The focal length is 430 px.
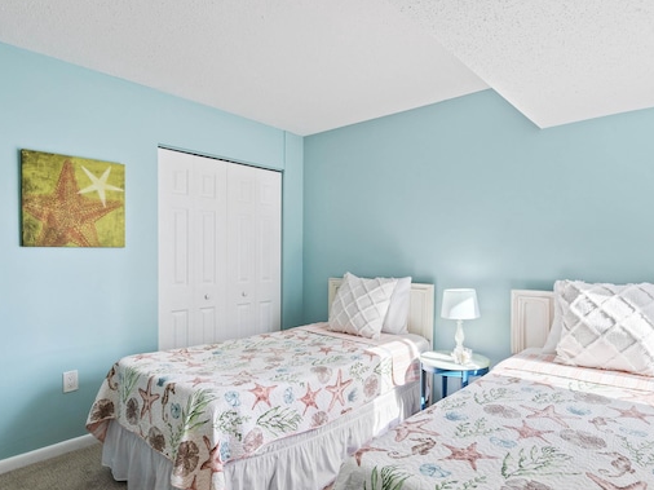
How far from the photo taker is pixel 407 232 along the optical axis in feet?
11.5

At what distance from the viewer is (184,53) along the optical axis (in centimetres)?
255

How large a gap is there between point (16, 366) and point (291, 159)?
2.68 m

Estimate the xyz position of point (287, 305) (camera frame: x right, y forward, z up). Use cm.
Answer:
(-38, 418, -59)

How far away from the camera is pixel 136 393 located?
220 centimetres

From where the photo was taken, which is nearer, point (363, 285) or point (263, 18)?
point (263, 18)

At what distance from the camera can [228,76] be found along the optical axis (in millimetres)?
2883

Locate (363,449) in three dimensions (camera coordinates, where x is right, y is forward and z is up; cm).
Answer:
(12, 136, -65)

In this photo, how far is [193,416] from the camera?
1.85 metres

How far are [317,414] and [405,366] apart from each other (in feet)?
3.02

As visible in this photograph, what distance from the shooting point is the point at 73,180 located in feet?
8.93

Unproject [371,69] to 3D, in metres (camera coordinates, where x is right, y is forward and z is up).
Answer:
(0.29, 2.72, 1.12)

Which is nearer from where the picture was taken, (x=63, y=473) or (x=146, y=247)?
(x=63, y=473)

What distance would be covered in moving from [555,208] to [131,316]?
2.96 meters

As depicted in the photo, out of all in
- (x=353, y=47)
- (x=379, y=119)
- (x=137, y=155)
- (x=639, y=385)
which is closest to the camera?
(x=639, y=385)

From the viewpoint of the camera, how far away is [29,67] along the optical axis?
256cm

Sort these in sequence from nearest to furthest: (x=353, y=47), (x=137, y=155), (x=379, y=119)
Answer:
(x=353, y=47) → (x=137, y=155) → (x=379, y=119)

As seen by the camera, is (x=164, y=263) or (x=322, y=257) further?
(x=322, y=257)

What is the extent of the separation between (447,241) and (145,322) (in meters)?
2.30

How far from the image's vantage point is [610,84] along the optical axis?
2.12 m

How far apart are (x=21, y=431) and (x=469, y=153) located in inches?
134

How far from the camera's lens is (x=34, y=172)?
256cm

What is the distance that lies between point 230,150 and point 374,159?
1.23 m
